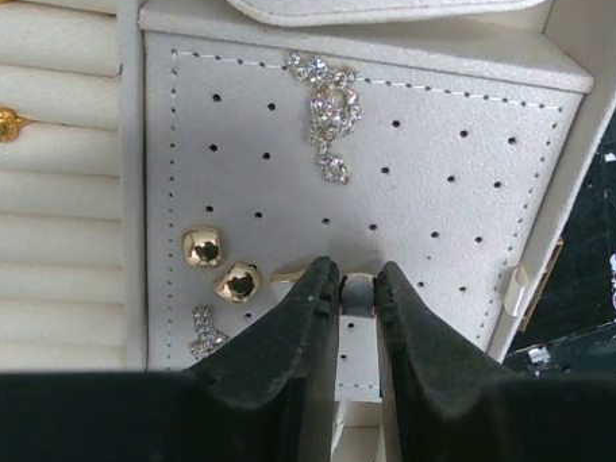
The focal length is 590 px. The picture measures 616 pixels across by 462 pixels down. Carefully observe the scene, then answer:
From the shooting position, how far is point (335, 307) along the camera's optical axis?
0.431 feet

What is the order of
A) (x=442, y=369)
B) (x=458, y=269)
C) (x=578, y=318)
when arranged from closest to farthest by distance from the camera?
(x=442, y=369) → (x=458, y=269) → (x=578, y=318)

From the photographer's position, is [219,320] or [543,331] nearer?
[219,320]

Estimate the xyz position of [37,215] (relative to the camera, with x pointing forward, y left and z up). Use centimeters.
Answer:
(15.1, 6.7, 0.4)

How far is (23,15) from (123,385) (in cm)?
11.4

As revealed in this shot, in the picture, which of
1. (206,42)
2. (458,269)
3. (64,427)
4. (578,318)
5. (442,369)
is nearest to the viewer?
(64,427)

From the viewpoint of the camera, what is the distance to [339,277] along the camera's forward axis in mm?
154

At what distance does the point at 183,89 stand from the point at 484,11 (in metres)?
0.064

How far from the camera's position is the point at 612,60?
11.6 cm

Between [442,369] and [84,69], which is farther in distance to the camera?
[84,69]

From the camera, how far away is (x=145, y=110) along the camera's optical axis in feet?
0.431

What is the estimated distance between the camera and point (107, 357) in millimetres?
178

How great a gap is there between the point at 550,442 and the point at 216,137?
11.2 centimetres

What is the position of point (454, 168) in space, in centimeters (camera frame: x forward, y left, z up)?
(13.5, -3.5, 1.5)

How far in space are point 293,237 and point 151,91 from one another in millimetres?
48

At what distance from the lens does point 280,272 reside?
0.154 meters

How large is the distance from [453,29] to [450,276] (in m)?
0.063

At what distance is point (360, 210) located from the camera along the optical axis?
0.468ft

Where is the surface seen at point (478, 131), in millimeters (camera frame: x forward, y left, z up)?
(129, -39, 23)

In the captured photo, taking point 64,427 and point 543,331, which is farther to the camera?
point 543,331

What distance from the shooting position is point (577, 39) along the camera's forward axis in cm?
12.8

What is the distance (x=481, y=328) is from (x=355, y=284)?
4.0cm

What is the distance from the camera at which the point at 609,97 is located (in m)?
0.118
